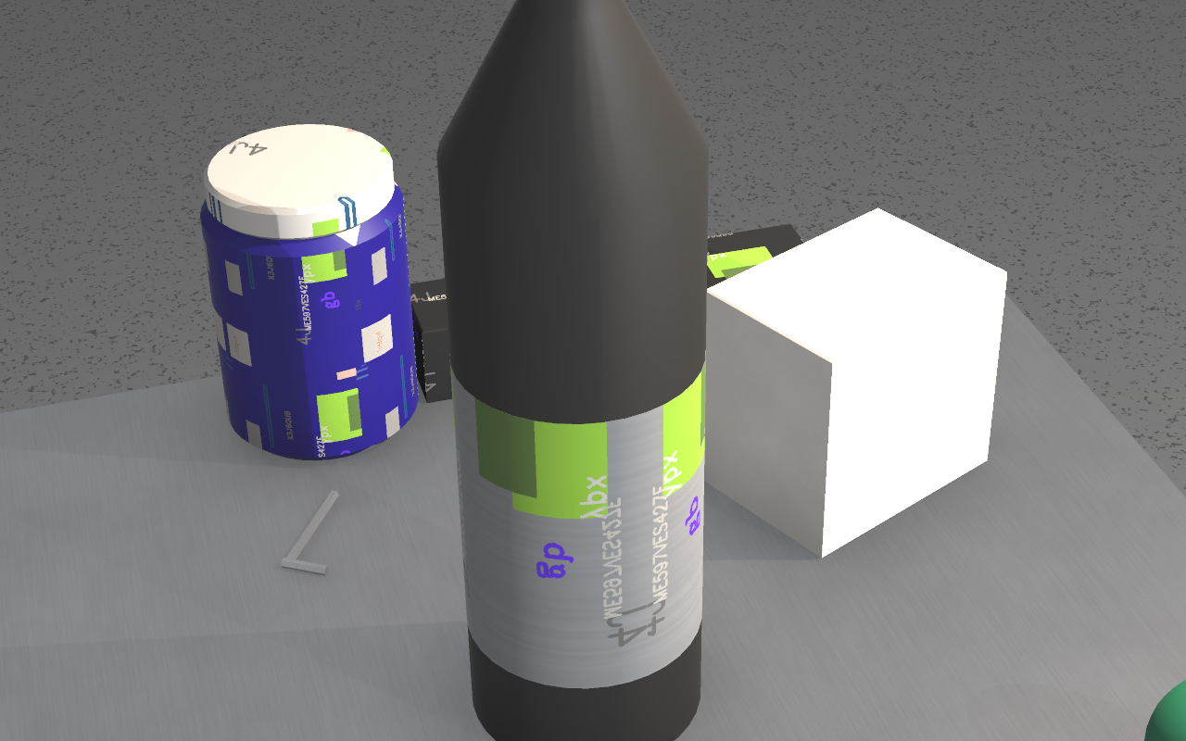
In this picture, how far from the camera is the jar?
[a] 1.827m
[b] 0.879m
b

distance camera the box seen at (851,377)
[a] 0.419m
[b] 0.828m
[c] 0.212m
b

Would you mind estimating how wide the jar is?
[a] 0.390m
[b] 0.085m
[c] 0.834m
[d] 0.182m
b

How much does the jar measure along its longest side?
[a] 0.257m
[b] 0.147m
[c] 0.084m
b

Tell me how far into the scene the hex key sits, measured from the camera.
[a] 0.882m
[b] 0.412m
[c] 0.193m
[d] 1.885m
a

